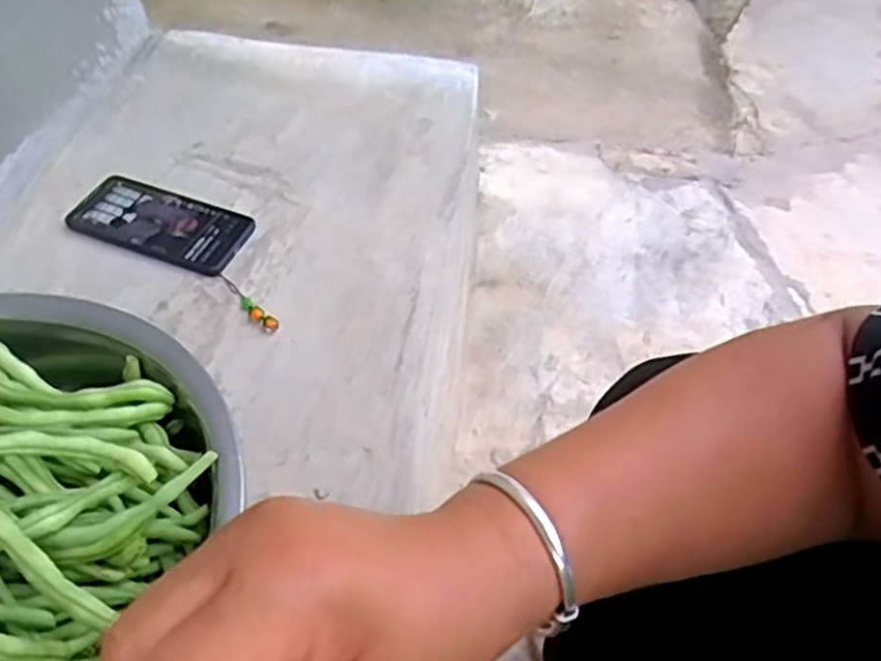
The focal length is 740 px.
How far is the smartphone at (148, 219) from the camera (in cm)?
69.8
